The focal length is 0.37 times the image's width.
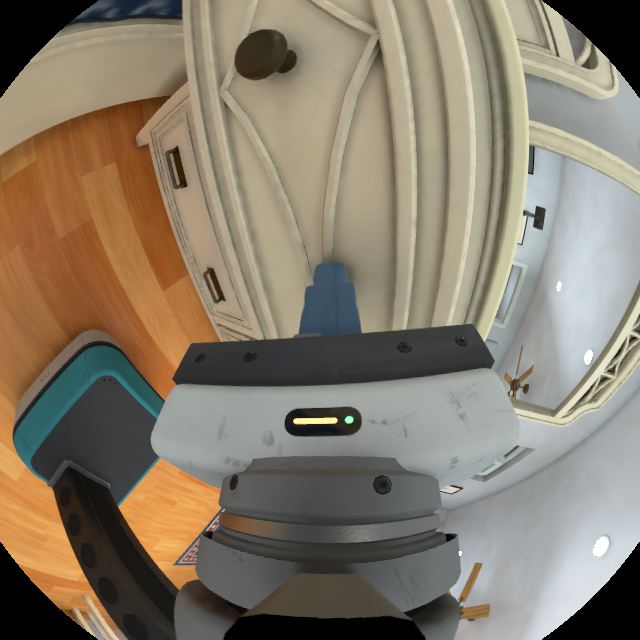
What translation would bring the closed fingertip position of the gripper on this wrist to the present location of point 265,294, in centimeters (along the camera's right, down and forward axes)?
(-5.9, 0.7, 5.4)

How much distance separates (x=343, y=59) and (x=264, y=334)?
0.26 metres

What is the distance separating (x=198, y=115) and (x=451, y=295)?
232 millimetres

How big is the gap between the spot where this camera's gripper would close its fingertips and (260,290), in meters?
0.08

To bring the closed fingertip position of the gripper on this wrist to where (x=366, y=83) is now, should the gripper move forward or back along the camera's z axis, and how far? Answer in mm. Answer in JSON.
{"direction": "back", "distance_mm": 87}

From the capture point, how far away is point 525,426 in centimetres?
102.9

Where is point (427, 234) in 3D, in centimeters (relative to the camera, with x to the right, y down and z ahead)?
(5.9, -4.7, 11.3)

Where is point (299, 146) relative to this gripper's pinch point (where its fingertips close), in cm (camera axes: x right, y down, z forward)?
(-2.0, -7.4, -4.6)

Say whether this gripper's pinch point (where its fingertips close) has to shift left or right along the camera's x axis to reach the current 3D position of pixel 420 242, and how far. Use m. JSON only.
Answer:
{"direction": "right", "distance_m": 0.048}

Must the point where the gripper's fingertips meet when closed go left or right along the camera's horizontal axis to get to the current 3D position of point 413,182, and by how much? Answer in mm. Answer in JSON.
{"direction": "right", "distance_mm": 38}

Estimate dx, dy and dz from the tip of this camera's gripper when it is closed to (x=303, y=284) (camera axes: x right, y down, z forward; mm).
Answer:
(-21, 3, 26)

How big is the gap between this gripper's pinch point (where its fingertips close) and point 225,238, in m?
0.11

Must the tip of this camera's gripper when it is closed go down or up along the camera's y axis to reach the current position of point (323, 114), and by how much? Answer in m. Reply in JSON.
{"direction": "up", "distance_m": 0.083}

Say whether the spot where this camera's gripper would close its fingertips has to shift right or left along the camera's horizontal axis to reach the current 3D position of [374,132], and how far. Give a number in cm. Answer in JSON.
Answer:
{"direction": "right", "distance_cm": 2.0}

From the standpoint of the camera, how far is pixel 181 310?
823 mm

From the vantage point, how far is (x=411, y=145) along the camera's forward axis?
0.08 metres

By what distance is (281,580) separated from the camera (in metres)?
0.02

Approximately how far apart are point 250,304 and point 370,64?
229mm

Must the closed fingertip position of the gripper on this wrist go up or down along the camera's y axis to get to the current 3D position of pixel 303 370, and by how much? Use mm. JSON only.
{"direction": "down", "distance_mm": 46}

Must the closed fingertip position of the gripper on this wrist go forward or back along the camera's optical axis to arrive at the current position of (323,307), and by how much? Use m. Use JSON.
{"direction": "back", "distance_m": 0.047}
